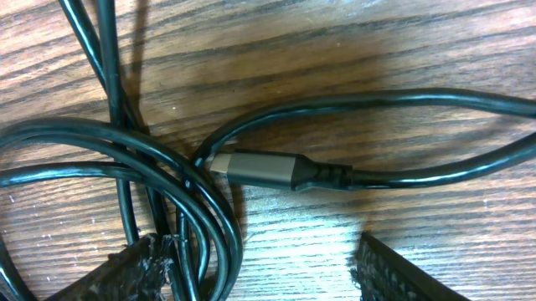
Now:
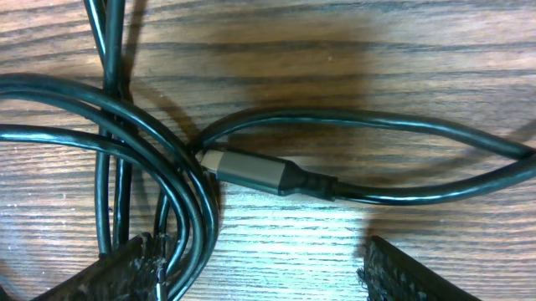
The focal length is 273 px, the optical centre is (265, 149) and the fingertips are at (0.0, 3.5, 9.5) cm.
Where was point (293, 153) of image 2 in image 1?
[313, 148]
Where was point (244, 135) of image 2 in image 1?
[256, 136]
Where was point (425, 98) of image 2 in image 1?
[446, 70]
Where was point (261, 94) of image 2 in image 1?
[273, 91]
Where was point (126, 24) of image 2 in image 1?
[131, 43]
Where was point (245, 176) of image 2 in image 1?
[256, 175]
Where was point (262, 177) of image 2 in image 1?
[273, 174]
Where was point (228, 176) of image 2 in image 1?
[239, 177]
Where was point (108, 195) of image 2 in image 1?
[134, 215]
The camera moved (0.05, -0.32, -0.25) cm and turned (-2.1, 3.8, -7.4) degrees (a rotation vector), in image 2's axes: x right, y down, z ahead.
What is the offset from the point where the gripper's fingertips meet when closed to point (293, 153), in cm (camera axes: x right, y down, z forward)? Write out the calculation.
In image 1: (313, 148)
Lens distortion: small
Corrected for the turn = (313, 148) rotated by (2.1, -3.8, 7.4) degrees = (295, 143)
Shift in y = 143 - 153 = -10 px
Pixels from centre = 143 - 149 = -6 px
Depth = (focal length * move down - pixels from centre * move ahead) / shift = (273 * (-0.32) - (-6) * (-0.25)) / (-10) = (-87.36 - 1.5) / (-10) = -88.86 / (-10) = 8.9 cm
Right of the camera = (x - centre x) * depth / focal length = (293 - 265) * 8.9 / 273 = 0.9 cm
Down from the camera = (y - centre y) * depth / focal length = (153 - 149) * 8.9 / 273 = 0.1 cm
From the fingertips = (right, down, depth) - fingertips = (0.9, 0.1, 8.9) - (0.0, 3.5, 9.5) = (0.9, -3.4, -0.6) cm
Between the fingers? no
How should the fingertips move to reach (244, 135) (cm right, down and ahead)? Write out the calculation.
In image 1: (256, 136)
Lens distortion: small
Corrected for the turn = (256, 136) rotated by (2.1, -3.8, 7.4) degrees = (240, 124)
Shift in y = 124 - 135 = -11 px
Pixels from centre = 124 - 149 = -25 px
Depth = (focal length * move down - pixels from centre * move ahead) / shift = (273 * (-0.32) - (-25) * (-0.25)) / (-11) = (-87.36 - 6.25) / (-11) = -93.61 / (-11) = 8.5 cm
Right of the camera = (x - centre x) * depth / focal length = (244 - 265) * 8.5 / 273 = -0.7 cm
Down from the camera = (y - centre y) * depth / focal length = (135 - 149) * 8.5 / 273 = -0.4 cm
From the fingertips = (right, down, depth) - fingertips = (-0.7, -0.4, 8.5) - (0.0, 3.5, 9.5) = (-0.7, -3.9, -1.0) cm
Between the fingers? no
